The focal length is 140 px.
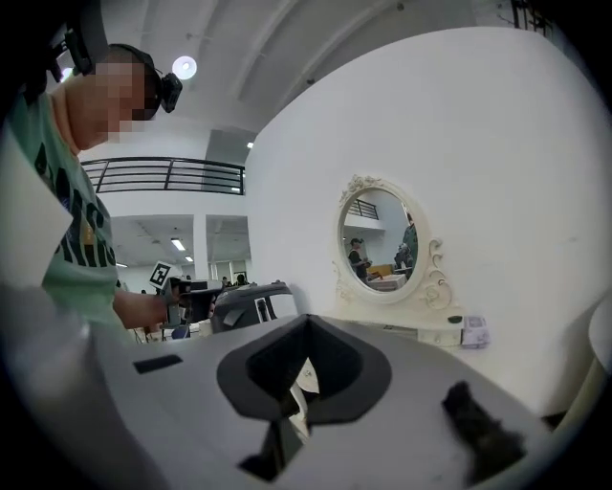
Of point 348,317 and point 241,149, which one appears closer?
point 348,317

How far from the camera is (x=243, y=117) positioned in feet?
10.66

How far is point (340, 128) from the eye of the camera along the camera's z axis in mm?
837

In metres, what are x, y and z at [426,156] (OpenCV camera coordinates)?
(0.532, -0.403, 0.487)

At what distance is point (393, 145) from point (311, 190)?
668mm

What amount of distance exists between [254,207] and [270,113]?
4181 mm

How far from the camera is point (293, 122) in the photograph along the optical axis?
131.9cm

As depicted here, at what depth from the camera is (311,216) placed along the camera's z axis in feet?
3.68

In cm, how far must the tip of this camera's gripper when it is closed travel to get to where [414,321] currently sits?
69.1

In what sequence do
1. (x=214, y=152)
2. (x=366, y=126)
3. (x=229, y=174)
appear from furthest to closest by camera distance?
(x=214, y=152)
(x=229, y=174)
(x=366, y=126)

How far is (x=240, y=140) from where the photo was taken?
348.0cm

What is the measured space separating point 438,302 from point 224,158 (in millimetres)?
5051

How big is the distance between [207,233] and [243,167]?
1.83 meters

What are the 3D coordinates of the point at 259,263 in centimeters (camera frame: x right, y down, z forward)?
(-76.3, 29.0, 214.4)

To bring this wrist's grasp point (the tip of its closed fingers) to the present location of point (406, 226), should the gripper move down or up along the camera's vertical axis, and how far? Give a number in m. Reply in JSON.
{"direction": "up", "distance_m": 0.142}

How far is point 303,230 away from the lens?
120.4 cm

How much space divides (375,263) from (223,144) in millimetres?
4985

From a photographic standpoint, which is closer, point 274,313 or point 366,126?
point 366,126

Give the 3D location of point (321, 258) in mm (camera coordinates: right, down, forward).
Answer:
(93, 103, 1051)

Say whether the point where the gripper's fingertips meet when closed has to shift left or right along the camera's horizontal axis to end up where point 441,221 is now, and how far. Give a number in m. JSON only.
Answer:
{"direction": "right", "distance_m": 0.560}

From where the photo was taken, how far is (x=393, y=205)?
25.78 inches

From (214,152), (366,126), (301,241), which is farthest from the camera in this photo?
(214,152)

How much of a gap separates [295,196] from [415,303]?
3.959 ft

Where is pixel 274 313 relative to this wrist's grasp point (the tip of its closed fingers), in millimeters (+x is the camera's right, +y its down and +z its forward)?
(-243, 449, 876)

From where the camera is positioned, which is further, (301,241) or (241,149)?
(241,149)

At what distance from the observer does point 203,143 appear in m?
2.71

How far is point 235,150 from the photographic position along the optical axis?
3690 mm
